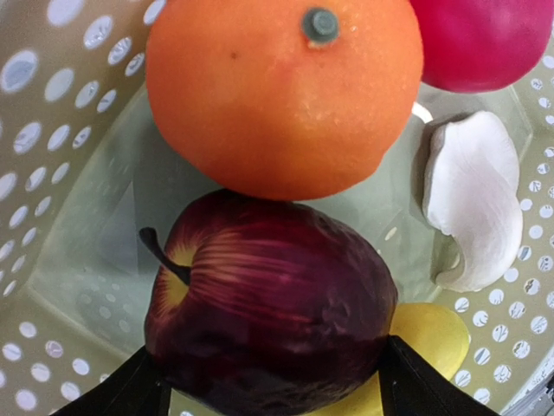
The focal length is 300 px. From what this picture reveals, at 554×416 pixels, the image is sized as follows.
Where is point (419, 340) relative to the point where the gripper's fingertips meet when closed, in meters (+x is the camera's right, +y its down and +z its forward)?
(0.055, 0.000, 0.001)

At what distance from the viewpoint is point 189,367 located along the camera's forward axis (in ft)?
0.211

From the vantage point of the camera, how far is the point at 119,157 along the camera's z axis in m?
0.106

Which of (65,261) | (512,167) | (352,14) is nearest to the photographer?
(352,14)

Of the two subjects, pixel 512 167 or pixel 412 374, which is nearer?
pixel 412 374

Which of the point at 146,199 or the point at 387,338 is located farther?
the point at 146,199

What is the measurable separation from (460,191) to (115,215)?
15.7 cm

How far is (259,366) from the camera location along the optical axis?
0.062 metres

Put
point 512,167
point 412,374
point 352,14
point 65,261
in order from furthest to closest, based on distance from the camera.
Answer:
point 512,167, point 65,261, point 412,374, point 352,14

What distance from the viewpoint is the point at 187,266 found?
0.246ft

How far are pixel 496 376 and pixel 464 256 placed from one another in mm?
65

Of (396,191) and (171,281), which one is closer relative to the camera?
(171,281)

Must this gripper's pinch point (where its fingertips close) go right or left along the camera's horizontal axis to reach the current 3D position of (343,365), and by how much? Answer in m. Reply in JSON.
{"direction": "right", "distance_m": 0.018}

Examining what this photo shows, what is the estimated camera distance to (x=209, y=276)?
0.066 meters

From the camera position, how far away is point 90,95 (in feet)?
0.228

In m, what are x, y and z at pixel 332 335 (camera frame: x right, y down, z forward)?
(0.014, 0.032, 0.066)

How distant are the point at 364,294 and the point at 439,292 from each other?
11.6 cm

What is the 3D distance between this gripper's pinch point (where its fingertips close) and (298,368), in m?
0.033

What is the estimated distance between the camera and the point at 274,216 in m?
0.075

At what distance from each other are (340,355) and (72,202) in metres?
0.115

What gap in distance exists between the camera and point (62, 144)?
7.2 cm

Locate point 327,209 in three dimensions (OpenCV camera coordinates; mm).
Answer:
(24, 2, 129)

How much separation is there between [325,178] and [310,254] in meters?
0.019

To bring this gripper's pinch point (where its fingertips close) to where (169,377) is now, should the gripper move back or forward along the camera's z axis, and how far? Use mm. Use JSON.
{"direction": "back", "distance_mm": 26}

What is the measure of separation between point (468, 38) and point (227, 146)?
0.077 m

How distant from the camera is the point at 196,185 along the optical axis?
0.377 feet

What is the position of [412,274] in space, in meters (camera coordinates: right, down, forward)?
(0.078, 0.039, 0.150)
